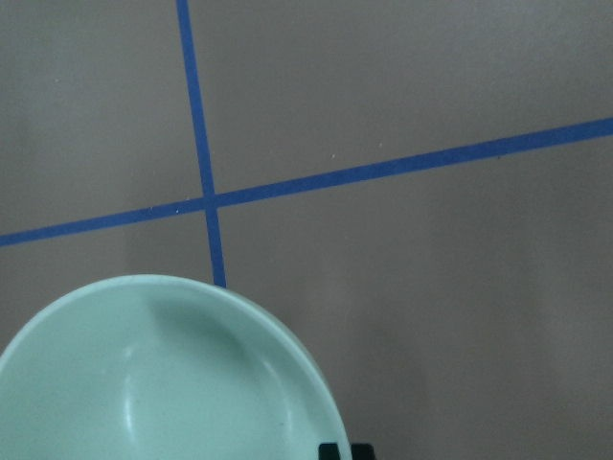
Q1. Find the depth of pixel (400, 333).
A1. Pixel (400, 333) sits 11.2 inches from the camera.

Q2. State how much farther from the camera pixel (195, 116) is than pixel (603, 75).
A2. Seen from the camera, pixel (195, 116) lies further off than pixel (603, 75) by about 3.3 inches.

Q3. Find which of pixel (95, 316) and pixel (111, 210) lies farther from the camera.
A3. Of pixel (95, 316) and pixel (111, 210), the one with the larger depth is pixel (111, 210).

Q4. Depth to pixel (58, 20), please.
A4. Pixel (58, 20) appears at a camera distance of 14.9 inches.

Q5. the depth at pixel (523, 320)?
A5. In this image, the depth of pixel (523, 320) is roughly 10.3 inches.

